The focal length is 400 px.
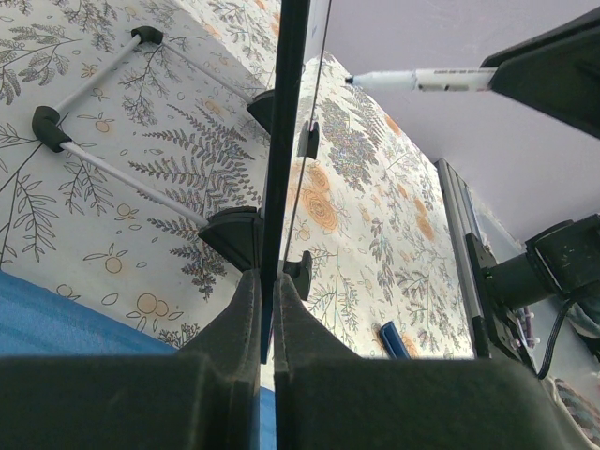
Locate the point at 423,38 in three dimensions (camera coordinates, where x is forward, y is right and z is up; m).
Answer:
(0.665, 0.199, 0.302)

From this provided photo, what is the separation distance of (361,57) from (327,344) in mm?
694

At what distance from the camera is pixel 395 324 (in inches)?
13.78

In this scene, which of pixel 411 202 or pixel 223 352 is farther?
pixel 411 202

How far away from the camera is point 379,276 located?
377 mm

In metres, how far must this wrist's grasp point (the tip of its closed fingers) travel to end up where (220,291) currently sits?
0.09

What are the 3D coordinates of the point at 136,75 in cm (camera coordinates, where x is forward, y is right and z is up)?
(27.7, -11.6, 10.5)

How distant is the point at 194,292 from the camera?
0.22m

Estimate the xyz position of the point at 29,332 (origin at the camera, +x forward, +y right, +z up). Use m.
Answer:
(0.140, -0.099, -0.039)

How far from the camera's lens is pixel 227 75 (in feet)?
1.22

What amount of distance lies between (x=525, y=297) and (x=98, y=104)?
521mm

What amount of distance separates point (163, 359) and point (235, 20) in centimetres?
49.1

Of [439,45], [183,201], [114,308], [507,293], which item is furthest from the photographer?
[439,45]

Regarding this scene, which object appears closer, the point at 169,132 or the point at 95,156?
the point at 95,156

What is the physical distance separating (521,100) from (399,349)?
200mm

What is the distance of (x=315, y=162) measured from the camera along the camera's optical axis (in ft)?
1.33

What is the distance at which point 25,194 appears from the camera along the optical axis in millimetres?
177

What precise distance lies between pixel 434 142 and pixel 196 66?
0.55 meters

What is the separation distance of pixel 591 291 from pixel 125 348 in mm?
515

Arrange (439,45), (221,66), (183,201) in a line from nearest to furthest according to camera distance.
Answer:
(183,201)
(221,66)
(439,45)

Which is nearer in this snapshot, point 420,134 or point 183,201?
point 183,201

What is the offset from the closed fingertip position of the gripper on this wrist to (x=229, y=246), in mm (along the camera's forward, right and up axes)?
(82, -30, 8)

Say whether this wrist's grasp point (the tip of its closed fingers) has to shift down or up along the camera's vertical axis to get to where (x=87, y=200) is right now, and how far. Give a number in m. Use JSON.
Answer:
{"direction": "up", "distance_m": 0.033}

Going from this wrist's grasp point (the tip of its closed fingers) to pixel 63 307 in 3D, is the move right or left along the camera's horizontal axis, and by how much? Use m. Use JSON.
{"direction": "left", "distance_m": 0.083}

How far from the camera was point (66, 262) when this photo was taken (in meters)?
0.17

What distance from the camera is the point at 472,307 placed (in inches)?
19.42

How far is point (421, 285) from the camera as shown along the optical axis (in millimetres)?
430
